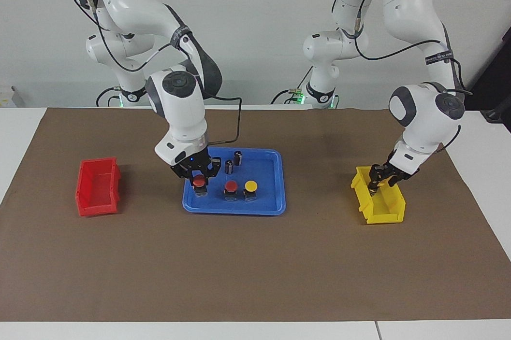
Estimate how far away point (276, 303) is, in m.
0.808
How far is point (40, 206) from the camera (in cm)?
96.5
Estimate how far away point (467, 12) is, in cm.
159.0
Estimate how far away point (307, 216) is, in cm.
96.5
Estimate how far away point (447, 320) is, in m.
0.794
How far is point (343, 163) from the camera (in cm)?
108.3
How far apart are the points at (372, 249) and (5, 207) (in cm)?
116.8
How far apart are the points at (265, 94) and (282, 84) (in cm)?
12.7
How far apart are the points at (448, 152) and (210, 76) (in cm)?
100.6
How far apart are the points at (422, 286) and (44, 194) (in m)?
1.200
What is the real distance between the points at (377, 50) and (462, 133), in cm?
78.9
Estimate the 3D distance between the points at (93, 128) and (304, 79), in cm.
92.9
